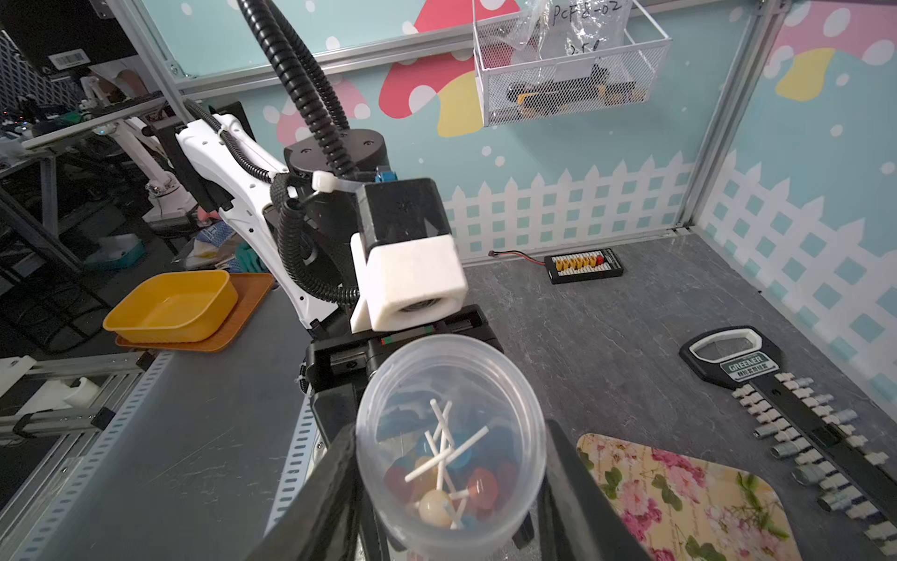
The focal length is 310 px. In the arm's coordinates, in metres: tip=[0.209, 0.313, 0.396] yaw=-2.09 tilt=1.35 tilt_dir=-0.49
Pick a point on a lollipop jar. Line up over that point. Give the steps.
Lollipop jar: at (440, 370)
Spot straight below the gripper: below the picture
Error right in the picture ≈ 0.000 m
Error up in the picture ≈ 0.017 m
Picture right, in the arm's axes = (cos(yaw), sin(yaw)) = (cos(-2.09), sin(-2.09)) = (-0.496, -0.868)
Picture up, in the arm's axes = (-sin(yaw), cos(yaw)) = (0.868, -0.496)
Move = error right × picture right + error up × picture up = 0.000 × (-0.496, -0.868) + 0.017 × (0.868, -0.496) = (0.015, -0.008) m
Target = tip + move = (0.209, 0.313) + (0.015, -0.008) = (0.224, 0.305) m
Length of the move = √(0.015² + (-0.008)²) = 0.017 m
Lined up before the move (within 0.02 m)? 0.017 < 0.02, so yes
